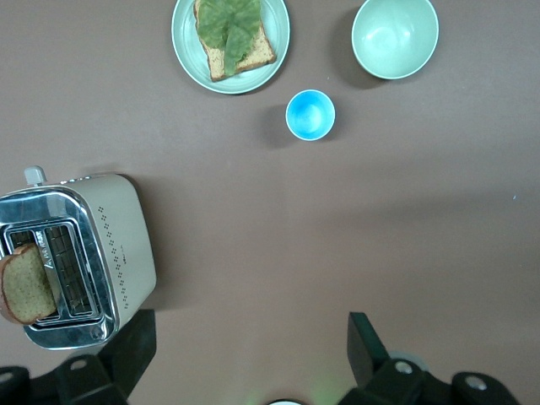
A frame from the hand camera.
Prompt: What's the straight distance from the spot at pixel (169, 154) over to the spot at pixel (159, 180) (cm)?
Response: roughly 5.4cm

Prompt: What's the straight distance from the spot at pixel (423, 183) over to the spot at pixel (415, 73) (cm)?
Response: roughly 19.7cm

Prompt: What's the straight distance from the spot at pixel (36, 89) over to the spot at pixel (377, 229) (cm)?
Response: roughly 68.7cm

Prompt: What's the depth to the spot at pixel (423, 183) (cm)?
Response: Depth: 61.0cm.

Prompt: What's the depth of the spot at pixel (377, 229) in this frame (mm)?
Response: 630mm, roughly.

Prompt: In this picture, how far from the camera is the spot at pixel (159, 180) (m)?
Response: Roughly 0.622m.

